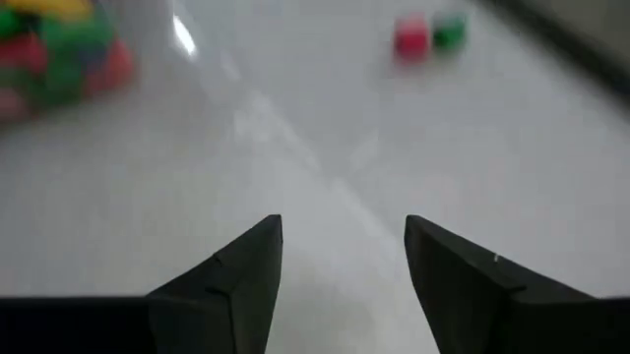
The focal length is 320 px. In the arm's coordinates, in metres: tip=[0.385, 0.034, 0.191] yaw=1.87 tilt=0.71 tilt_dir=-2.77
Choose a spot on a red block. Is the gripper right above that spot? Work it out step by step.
Red block: at (23, 49)
Spot straight below the gripper: (340, 272)
Offset right in the picture ≈ -0.300 m
Offset up in the picture ≈ 0.198 m
Picture right, in the arm's axes = (cos(yaw), sin(yaw)) = (cos(1.87), sin(1.87)) = (-0.295, 0.956)
Picture up, in the arm's axes = (-sin(yaw), cos(yaw)) = (-0.956, -0.295)
Move = offset right × picture right + offset up × picture up = -0.300 × (-0.295, 0.956) + 0.198 × (-0.956, -0.295) = (-0.101, -0.345) m
Goal = tip + move = (0.385, 0.034) + (-0.101, -0.345) = (0.284, -0.311) m
Length of the move = √((-0.101)² + (-0.345)²) = 0.359 m
Lined up (within 0.02 m)? 0.359 ≥ 0.02, so no
